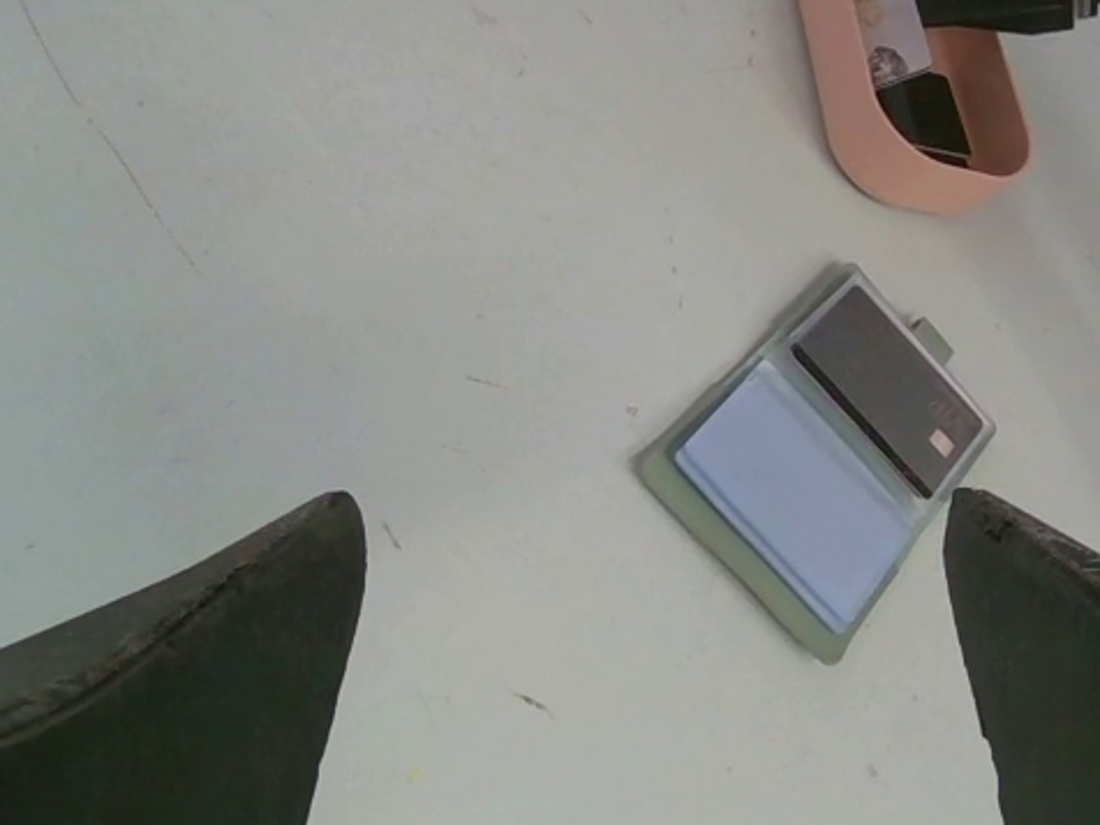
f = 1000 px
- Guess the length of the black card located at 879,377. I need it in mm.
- Roughly 86 mm at its longest.
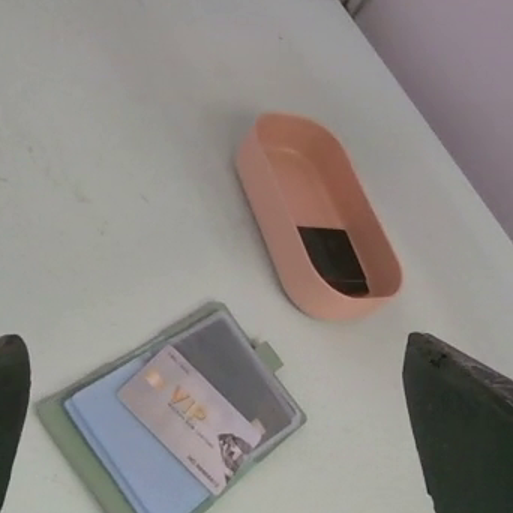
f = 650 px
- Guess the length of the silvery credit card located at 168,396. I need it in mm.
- Roughly 86 mm at its longest.
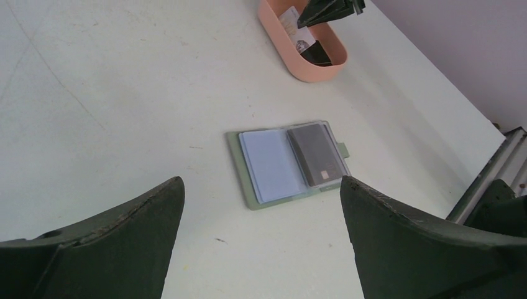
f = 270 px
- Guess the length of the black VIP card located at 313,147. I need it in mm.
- Roughly 85 mm at its longest.
